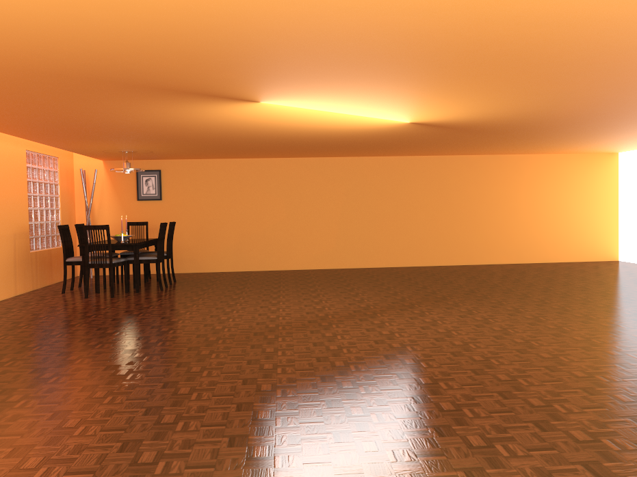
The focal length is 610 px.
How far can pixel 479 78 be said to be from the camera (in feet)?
12.4

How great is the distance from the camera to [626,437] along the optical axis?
2.36 m

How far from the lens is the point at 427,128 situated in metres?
6.14

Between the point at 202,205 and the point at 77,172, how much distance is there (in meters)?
1.89

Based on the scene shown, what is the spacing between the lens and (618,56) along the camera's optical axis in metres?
3.26

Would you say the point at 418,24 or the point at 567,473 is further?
the point at 418,24

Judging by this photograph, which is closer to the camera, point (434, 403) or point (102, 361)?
point (434, 403)

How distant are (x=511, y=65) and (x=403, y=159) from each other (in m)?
5.89

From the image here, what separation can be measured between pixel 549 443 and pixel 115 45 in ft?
8.44

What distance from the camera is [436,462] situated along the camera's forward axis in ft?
7.14

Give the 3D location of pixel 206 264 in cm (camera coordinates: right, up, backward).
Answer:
(-169, -39, -923)

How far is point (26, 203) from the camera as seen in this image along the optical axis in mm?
7356

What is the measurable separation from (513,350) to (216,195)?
244 inches

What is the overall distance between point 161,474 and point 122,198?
7502 mm

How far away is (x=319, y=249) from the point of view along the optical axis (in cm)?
932

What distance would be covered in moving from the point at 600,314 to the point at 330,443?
349 cm

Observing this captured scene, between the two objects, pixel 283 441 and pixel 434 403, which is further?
pixel 434 403

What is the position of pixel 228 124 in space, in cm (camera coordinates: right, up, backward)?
(-82, 104, -553)

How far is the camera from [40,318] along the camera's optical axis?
5.43 meters

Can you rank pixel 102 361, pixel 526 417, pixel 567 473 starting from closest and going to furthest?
pixel 567 473 → pixel 526 417 → pixel 102 361

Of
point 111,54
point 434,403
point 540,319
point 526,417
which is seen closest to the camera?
point 526,417

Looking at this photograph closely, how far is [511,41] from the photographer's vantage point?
115 inches

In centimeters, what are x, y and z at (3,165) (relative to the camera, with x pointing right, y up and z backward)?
(-349, 81, -679)
